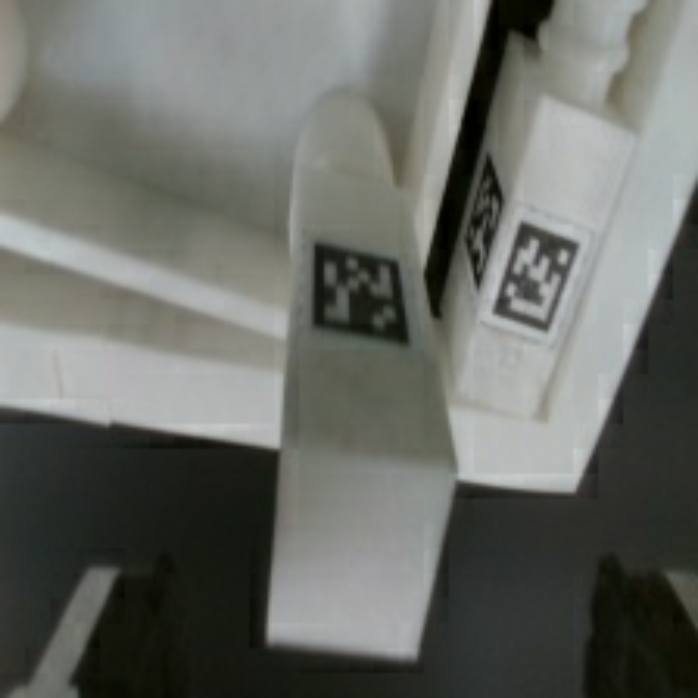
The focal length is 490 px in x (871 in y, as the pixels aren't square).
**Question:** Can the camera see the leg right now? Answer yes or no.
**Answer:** Yes.

